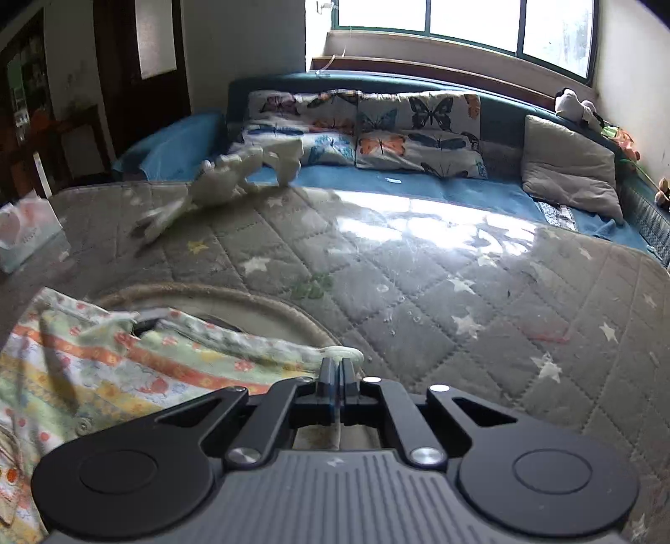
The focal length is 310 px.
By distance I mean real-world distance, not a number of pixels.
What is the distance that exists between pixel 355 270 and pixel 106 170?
109.87 inches

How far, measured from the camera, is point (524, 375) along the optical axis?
0.586 ft

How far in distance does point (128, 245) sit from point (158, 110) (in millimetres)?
2222

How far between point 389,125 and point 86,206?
1270mm

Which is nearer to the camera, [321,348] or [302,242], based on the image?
[321,348]

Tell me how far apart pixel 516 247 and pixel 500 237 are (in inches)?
0.88

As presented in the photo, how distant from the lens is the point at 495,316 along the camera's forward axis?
21.8 cm

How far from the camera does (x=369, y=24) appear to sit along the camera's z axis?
1.605m

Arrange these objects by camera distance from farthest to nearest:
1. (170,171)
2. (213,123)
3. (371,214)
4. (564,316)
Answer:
(213,123), (170,171), (371,214), (564,316)

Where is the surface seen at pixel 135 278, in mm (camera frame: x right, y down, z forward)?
(-187, -10, 249)

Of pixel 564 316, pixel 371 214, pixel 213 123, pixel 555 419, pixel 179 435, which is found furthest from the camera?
pixel 213 123

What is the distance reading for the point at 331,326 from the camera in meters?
0.214

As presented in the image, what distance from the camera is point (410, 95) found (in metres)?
1.199

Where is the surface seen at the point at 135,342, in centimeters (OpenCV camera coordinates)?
(-14.7, 3.9, 19.3)

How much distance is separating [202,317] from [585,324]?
32.2 cm

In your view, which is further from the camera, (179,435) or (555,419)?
(555,419)

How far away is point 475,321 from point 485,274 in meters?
0.060

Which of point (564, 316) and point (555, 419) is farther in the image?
point (564, 316)

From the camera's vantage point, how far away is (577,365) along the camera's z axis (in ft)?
0.590

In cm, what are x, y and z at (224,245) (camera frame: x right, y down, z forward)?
(-10.5, -4.2, 28.2)

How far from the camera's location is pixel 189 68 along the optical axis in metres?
1.395

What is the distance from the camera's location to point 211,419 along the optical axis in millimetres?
68

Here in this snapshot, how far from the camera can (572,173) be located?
1123mm
